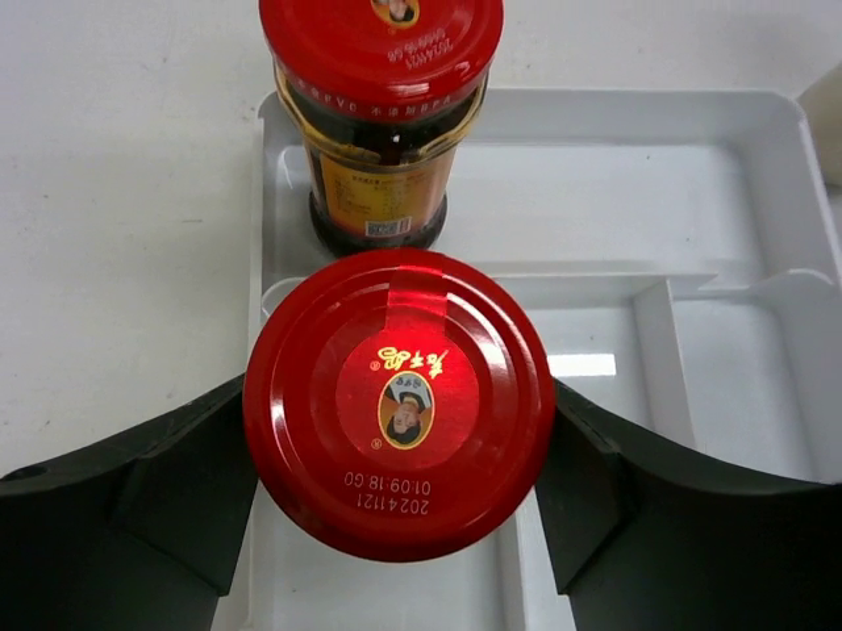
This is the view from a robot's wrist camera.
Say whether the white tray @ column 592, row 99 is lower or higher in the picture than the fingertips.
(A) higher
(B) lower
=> A
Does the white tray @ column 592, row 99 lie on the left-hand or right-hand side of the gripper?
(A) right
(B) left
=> A
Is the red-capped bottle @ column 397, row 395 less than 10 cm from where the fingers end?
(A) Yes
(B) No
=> A
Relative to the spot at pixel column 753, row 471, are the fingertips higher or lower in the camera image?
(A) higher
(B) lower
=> A
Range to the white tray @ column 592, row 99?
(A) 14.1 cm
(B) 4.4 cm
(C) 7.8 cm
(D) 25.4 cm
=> D
